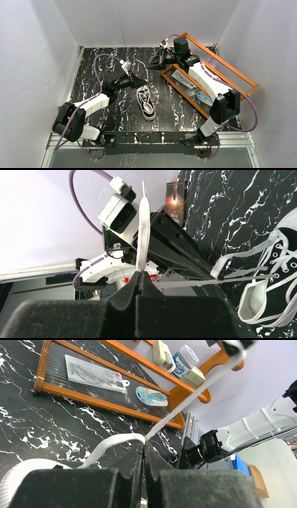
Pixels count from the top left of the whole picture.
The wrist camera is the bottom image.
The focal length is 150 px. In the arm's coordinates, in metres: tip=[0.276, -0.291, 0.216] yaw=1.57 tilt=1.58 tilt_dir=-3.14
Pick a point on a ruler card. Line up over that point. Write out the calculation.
Ruler card: pixel (94, 373)
Going straight down, the gripper lands at: (71, 491)
Offset right in the image ≈ -0.042 m (measured parallel to the ground, though from here the point appears right of the landing spot)
Offset up in the image ≈ 0.296 m
Image right, in the arm's axes = (cos(yaw), sin(yaw)) = (cos(1.57), sin(1.57)) = (0.001, 1.000)
Image up, in the arm's axes = (-sin(yaw), cos(yaw)) = (-1.000, 0.001)
Move = offset right × image right + offset up × image up = -0.042 × (0.001, 1.000) + 0.296 × (-1.000, 0.001) = (-0.296, -0.042) m
New position = tip + move = (0.276, -0.291) + (-0.296, -0.042) = (-0.020, -0.333) m
Distance to move = √((-0.296)² + (-0.042)²) = 0.299 m
Lined up already (within 0.02 m)? 0.299 ≥ 0.02, so no
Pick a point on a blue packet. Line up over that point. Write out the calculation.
Blue packet: pixel (151, 395)
Going straight down, the gripper lands at: (71, 491)
Offset right in the image ≈ 0.164 m
Offset up in the image ≈ 0.359 m
Image right, in the arm's axes = (cos(yaw), sin(yaw)) = (cos(1.57), sin(1.57)) = (0.001, 1.000)
Image up, in the arm's axes = (-sin(yaw), cos(yaw)) = (-1.000, 0.001)
Move = offset right × image right + offset up × image up = 0.164 × (0.001, 1.000) + 0.359 × (-1.000, 0.001) = (-0.359, 0.164) m
New position = tip + move = (0.276, -0.291) + (-0.359, 0.164) = (-0.083, -0.127) m
Distance to move = √((-0.359)² + 0.164²) = 0.395 m
Lined up already (within 0.02 m)? 0.395 ≥ 0.02, so no
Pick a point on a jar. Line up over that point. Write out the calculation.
Jar: pixel (185, 357)
Going straight down, the gripper lands at: (71, 491)
Offset right in the image ≈ 0.126 m
Offset up in the image ≈ 0.318 m
Image right, in the arm's axes = (cos(yaw), sin(yaw)) = (cos(1.57), sin(1.57)) = (0.001, 1.000)
Image up, in the arm's axes = (-sin(yaw), cos(yaw)) = (-1.000, 0.001)
Move = offset right × image right + offset up × image up = 0.126 × (0.001, 1.000) + 0.318 × (-1.000, 0.001) = (-0.318, 0.126) m
New position = tip + move = (0.276, -0.291) + (-0.318, 0.126) = (-0.042, -0.165) m
Distance to move = √((-0.318)² + 0.126²) = 0.342 m
Lined up already (within 0.02 m)? 0.342 ≥ 0.02, so no
